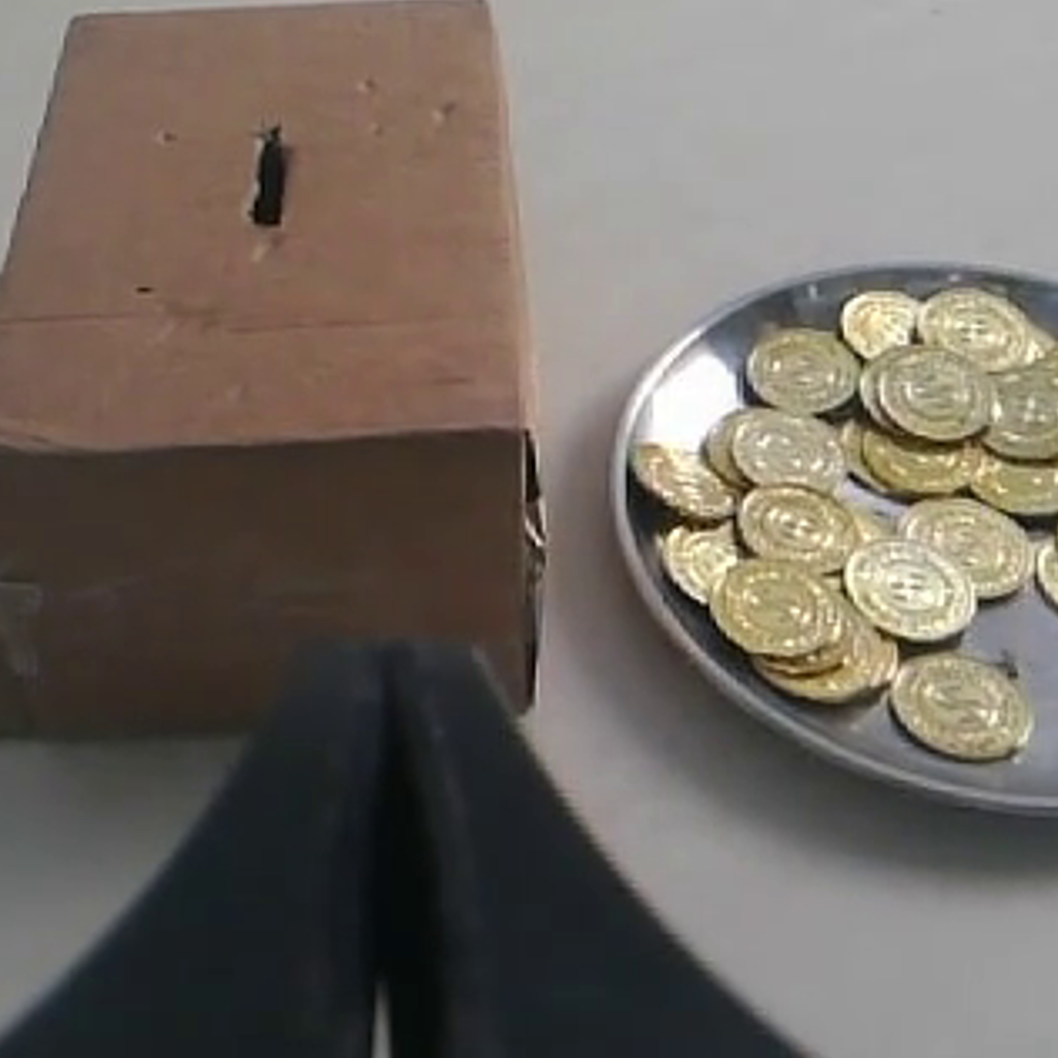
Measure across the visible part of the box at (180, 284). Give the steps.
Real span ≈ 21.4 cm
Opposite edges: (169, 15), (200, 731)
Apparent span = √((200 - 169)² + (731 - 15)²) = 717 px
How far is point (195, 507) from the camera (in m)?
0.381
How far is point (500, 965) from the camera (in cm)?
7.6
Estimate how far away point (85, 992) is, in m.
0.073
